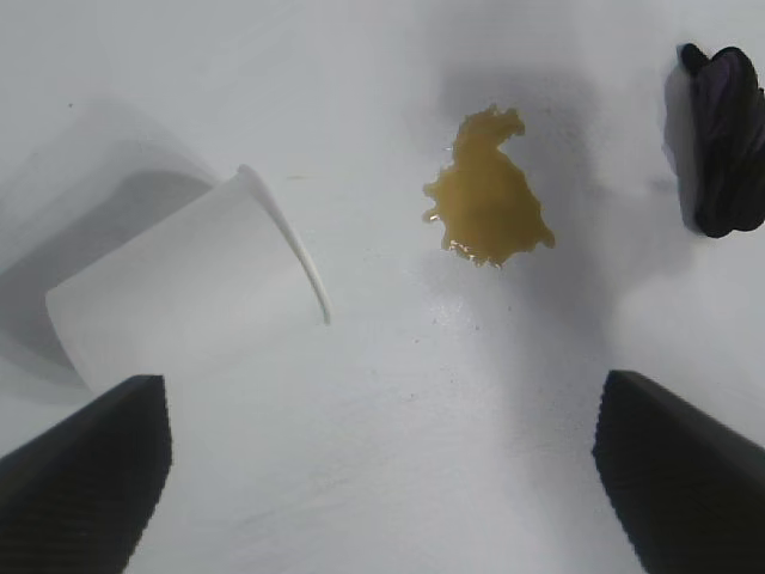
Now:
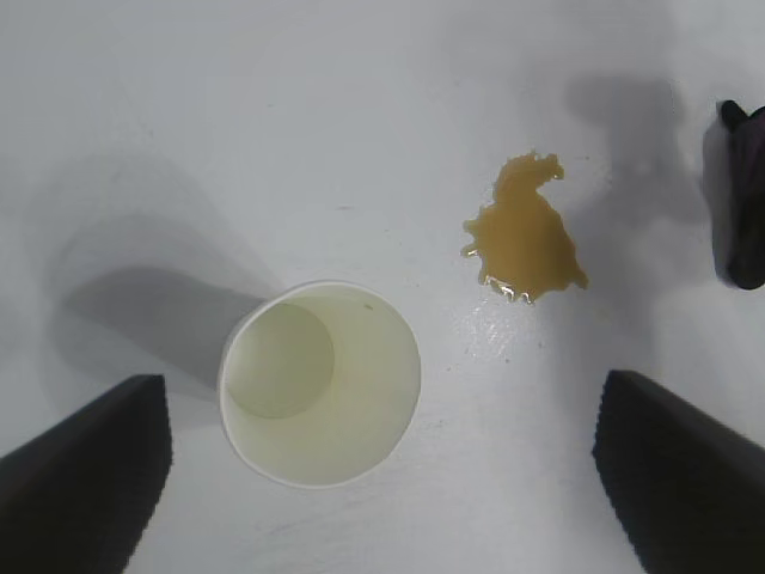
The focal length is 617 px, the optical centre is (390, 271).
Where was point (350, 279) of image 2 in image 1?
[306, 253]
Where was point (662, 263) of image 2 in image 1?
[629, 216]
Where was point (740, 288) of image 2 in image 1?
[708, 237]
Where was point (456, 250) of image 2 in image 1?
[417, 215]
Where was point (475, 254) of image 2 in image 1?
[437, 218]
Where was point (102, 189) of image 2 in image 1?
[18, 171]
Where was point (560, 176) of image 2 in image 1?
[520, 131]
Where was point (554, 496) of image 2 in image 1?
[532, 462]
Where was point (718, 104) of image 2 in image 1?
[679, 48]
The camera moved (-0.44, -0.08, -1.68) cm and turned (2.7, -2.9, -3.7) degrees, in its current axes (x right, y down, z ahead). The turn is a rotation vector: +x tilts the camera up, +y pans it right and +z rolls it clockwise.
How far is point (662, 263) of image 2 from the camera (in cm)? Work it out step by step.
Same point in image 1: (629, 216)
Lens distortion: small
With the camera's turn undone = (629, 216) rotated by (-2.7, 2.9, 3.7) degrees = (667, 261)
Parallax in x = 667 − 662 = 5 px, too small to triangulate
Depth by eye ≈ 35.5 cm
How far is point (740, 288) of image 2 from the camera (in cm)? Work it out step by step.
Same point in image 1: (708, 237)
Lens distortion: small
With the camera's turn undone = (708, 237) rotated by (-2.7, 2.9, 3.7) degrees = (749, 288)
Parallax in x = 749 − 740 = 9 px, too small to triangulate
Depth by eye ≈ 36.5 cm
